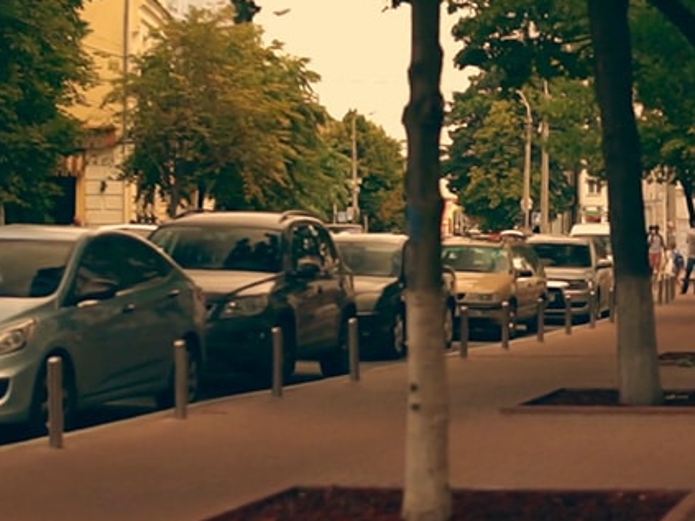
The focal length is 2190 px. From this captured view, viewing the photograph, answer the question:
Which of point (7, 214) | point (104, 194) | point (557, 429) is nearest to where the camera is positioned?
point (557, 429)

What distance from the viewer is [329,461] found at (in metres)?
14.7

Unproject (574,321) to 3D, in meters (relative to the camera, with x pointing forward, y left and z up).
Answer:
(41.38, -4.29, -1.15)

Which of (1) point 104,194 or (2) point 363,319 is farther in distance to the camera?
(1) point 104,194

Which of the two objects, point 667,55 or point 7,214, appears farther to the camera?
point 7,214

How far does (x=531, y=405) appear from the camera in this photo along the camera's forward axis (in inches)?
740

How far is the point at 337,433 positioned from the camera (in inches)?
664

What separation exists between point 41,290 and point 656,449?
501 cm

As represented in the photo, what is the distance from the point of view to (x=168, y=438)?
16548 mm

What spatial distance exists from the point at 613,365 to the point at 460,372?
2.28m

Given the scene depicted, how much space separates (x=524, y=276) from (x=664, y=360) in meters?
11.3

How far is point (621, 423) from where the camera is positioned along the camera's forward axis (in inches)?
682

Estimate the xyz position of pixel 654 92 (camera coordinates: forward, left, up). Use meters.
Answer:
(36.59, -5.14, 2.81)

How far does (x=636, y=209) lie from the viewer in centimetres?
1863

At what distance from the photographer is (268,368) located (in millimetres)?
22285

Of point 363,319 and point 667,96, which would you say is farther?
point 667,96

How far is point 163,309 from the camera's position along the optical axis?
60.8 feet

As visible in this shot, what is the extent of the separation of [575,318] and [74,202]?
38484 mm

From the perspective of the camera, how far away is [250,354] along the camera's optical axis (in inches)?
857

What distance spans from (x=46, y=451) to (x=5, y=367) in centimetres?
83

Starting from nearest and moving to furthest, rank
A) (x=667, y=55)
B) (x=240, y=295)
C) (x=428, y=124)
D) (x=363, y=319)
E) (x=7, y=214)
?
(x=428, y=124) < (x=240, y=295) < (x=363, y=319) < (x=667, y=55) < (x=7, y=214)

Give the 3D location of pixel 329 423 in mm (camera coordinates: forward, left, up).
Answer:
(17782, 147, -1319)

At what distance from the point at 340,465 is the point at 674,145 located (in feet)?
127
